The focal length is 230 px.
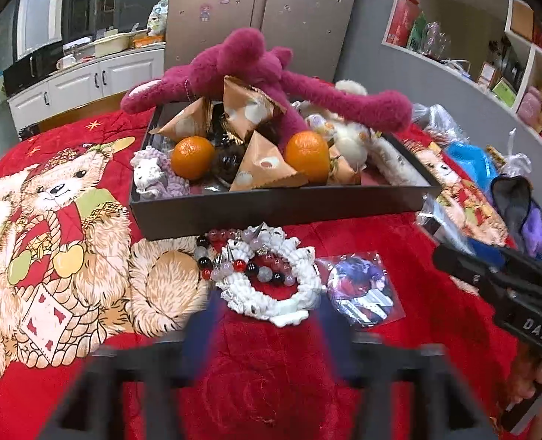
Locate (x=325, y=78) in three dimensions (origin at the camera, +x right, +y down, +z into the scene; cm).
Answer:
(30.5, -79.9, 108.3)

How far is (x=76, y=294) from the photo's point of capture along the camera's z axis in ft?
0.354

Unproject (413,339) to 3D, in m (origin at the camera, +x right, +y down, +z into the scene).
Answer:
(0.106, 0.087, 0.128)

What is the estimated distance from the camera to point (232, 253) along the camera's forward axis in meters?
0.146

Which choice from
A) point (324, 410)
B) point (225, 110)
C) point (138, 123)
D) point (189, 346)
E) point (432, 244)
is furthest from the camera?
point (138, 123)

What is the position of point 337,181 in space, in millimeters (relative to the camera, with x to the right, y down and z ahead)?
(51, -29, 168)

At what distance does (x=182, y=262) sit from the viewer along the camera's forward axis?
0.145m

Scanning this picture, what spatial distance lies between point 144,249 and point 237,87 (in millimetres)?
140

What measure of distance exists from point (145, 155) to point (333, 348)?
0.551 ft

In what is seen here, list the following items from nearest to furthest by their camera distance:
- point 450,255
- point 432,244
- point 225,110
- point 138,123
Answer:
point 450,255 → point 225,110 → point 432,244 → point 138,123

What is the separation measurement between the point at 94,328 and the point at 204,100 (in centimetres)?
21.0

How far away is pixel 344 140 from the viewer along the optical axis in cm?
19.0

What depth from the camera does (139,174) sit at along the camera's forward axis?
0.128 metres

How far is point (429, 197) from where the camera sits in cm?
14.0

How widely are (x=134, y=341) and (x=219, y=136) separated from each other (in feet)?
0.568

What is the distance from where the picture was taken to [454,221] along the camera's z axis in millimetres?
239

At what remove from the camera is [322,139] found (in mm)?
156

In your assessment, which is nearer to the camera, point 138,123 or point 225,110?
point 225,110

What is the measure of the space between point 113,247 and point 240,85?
6.27 inches

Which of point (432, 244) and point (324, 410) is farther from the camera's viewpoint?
point (432, 244)

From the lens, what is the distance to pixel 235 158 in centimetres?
15.8

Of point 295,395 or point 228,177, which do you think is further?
point 228,177
